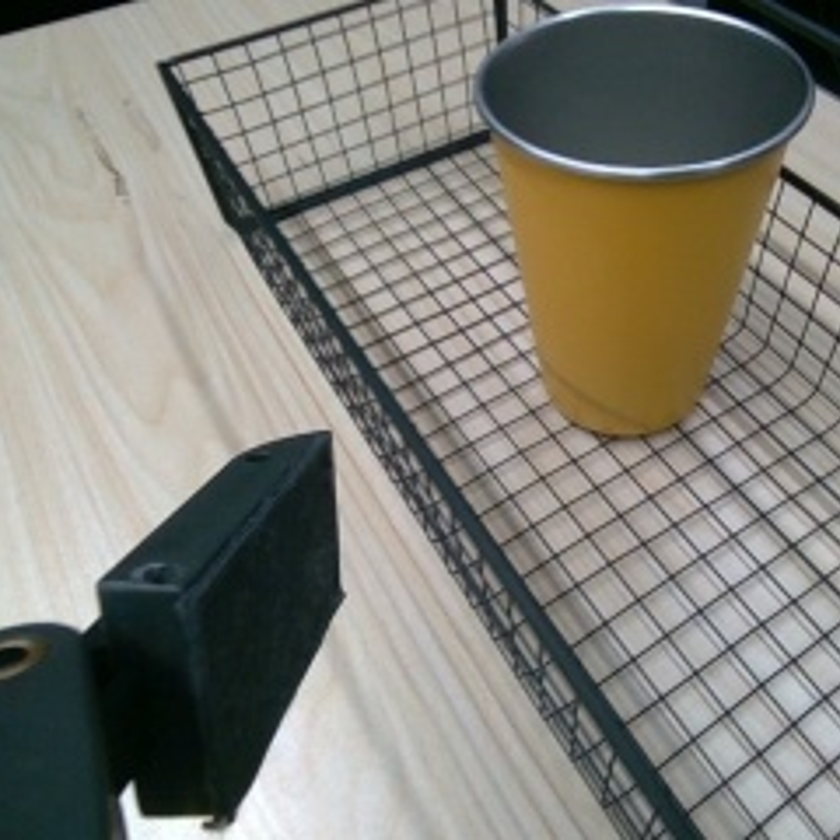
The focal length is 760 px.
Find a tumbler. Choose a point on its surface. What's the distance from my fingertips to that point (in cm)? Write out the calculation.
Where the fingertips would meet: pixel (597, 478), depth ≈ 11.2 cm
Tumbler: pixel (642, 211), depth ≈ 17.7 cm
Forward = object depth - fingertip depth = 17.7 - 11.2 = 6.5 cm
Right of the fingertips ≈ 1.6 cm
Down from the fingertips ≈ -5.7 cm
Straight-line distance = √(forward² + right² + down²) = √(6.5² + 1.6² + (-5.7)²) = 8.8 cm
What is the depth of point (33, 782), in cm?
4.4
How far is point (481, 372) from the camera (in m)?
0.28
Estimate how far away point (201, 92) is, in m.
0.41
